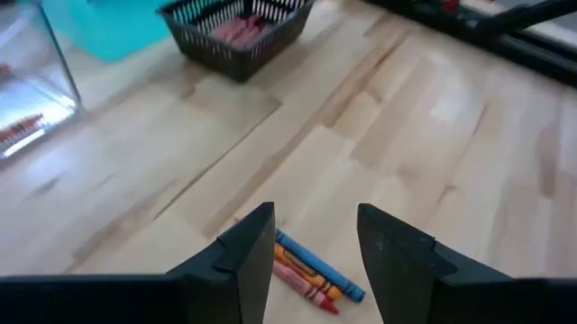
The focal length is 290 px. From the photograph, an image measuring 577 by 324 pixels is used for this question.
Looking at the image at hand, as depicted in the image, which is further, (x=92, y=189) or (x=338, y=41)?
(x=338, y=41)

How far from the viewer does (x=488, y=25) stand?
15.50 inches

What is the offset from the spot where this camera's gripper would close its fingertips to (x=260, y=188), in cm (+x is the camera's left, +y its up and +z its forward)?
(3.6, -0.1, 13.3)

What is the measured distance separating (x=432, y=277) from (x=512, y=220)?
252 mm

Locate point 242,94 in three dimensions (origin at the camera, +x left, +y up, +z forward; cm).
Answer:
(5.0, 7.3, 30.6)

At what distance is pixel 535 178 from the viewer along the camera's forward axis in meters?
0.281

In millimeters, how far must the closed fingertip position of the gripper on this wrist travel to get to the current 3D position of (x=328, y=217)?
128

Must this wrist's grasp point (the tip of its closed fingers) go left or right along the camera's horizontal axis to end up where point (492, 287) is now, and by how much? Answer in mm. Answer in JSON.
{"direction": "right", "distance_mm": 22}

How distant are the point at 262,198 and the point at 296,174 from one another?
0.038 m

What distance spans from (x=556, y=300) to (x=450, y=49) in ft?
1.476

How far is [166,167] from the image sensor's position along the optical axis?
0.801 feet

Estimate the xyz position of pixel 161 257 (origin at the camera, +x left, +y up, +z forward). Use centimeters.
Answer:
(9.0, -6.5, 20.2)

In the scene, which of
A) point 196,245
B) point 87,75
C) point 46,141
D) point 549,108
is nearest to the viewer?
point 196,245

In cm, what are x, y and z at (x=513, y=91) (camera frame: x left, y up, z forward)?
(-27.9, 9.2, 36.2)

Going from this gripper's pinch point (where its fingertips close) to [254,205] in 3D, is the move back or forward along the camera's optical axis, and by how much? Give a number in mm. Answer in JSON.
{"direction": "forward", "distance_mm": 123}

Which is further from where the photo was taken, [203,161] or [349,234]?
[203,161]

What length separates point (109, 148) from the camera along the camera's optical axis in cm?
24.9

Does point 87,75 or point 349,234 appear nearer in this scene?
point 349,234

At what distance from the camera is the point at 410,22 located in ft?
1.433

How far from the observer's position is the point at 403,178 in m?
0.264

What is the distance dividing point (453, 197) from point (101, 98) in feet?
1.124

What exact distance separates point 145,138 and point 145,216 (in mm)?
78

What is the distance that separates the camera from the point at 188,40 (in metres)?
0.297

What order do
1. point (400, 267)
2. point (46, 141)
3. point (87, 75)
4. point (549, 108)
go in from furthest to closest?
point (549, 108)
point (87, 75)
point (46, 141)
point (400, 267)

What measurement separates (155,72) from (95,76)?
0.193ft

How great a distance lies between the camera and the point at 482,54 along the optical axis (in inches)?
15.99

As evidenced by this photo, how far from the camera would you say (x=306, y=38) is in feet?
1.253
